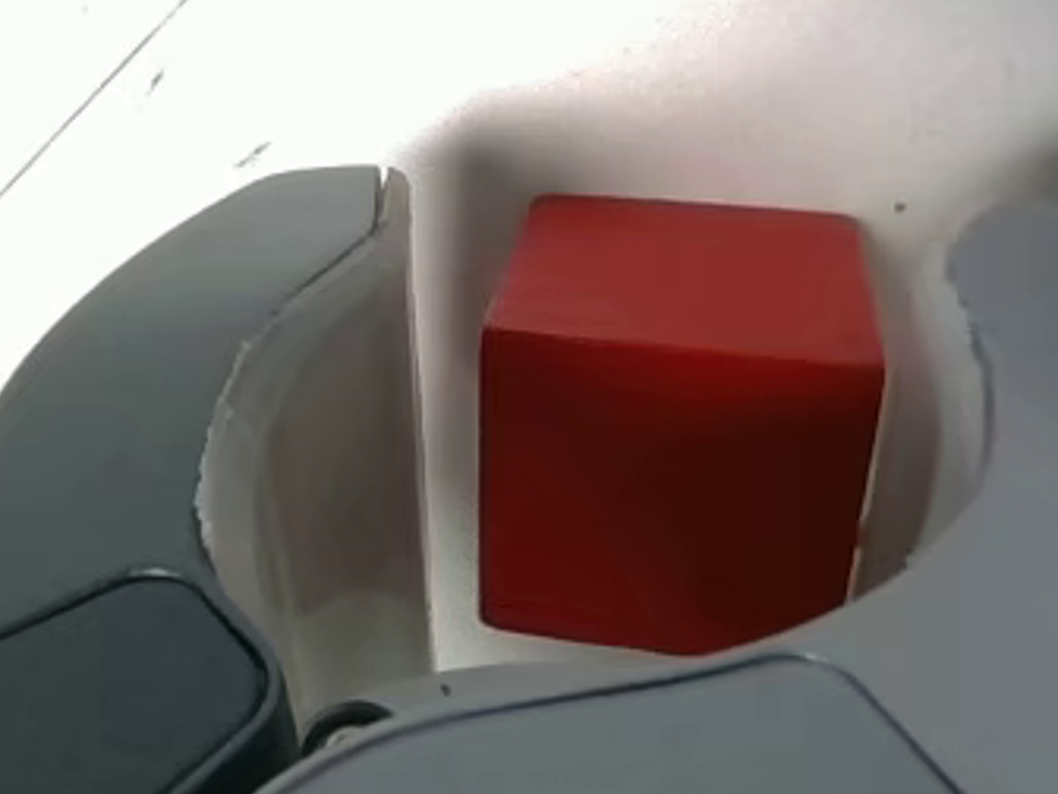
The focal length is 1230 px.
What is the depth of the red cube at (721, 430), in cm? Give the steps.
Actual size ≈ 4.0 cm
Edge pixels: (481, 414), (877, 441)
Size in pixels = √((877 - 481)² + (441 - 414)²) = 397 px
Distance from the camera = focal length · actual size / size in pixels = 1230 · 4.0 / 397 = 12.4 cm
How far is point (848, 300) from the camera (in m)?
0.131
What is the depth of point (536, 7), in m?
0.151
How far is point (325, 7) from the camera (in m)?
0.157
